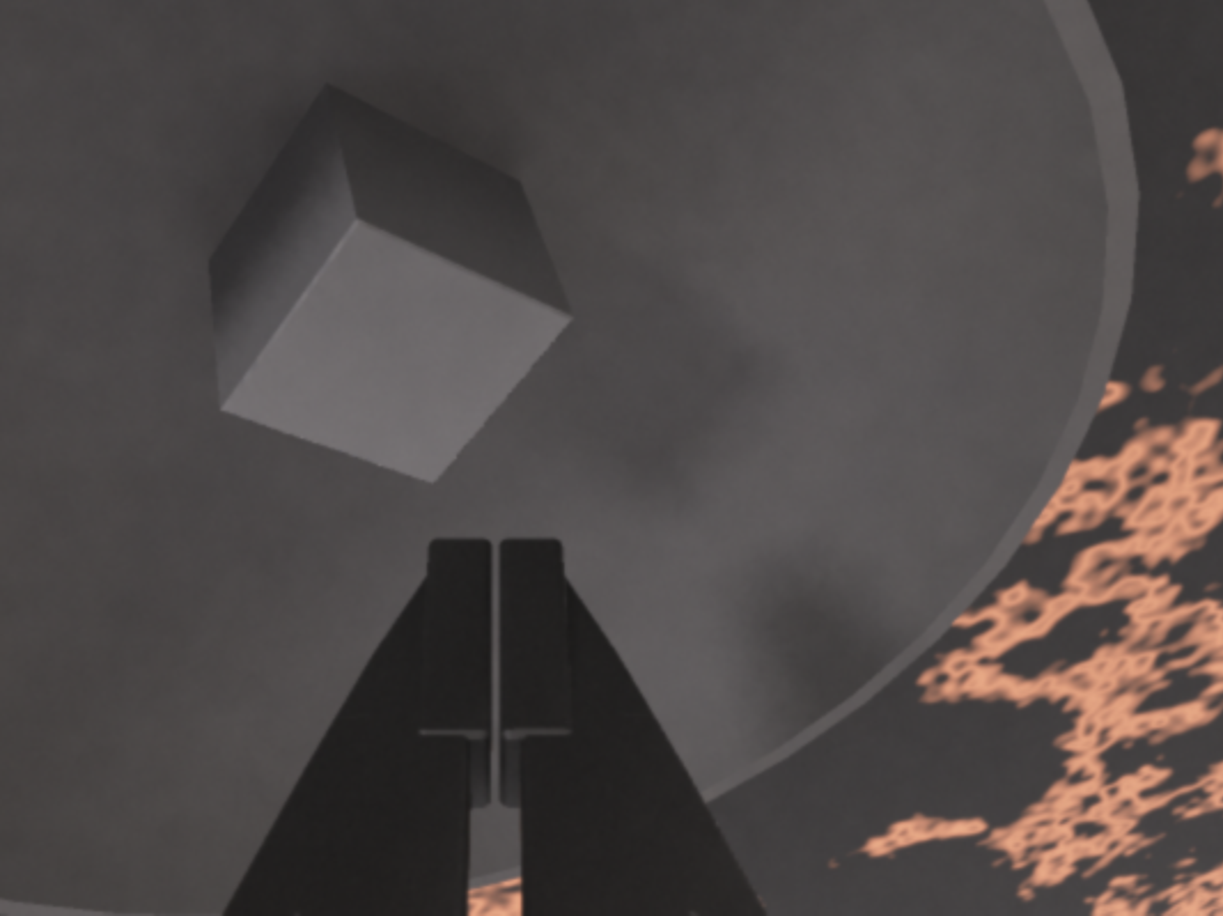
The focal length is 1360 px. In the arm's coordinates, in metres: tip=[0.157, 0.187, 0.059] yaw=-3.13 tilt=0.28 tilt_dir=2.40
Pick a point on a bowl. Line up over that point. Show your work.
Bowl: at (703, 166)
Spot straight below the gripper: (462, 449)
Offset right in the image: about 0.033 m
Offset up in the image: about 0.017 m
Image right, in the arm's axes = (cos(yaw), sin(yaw)) = (cos(-3.13), sin(-3.13)) = (-1.000, -0.012)
Image up, in the arm's axes = (-sin(yaw), cos(yaw)) = (0.012, -1.000)
Move = offset right * image right + offset up * image up = 0.033 * (-1.000, -0.012) + 0.017 * (0.012, -1.000) = (-0.033, -0.017) m
Target = tip + move = (0.157, 0.187) + (-0.033, -0.017) = (0.124, 0.170) m
Length of the move = sqrt((-0.033)^2 + (-0.017)^2) = 0.037 m
Lined up to begin with (within 0.02 m)? 0.037 >= 0.02, so no
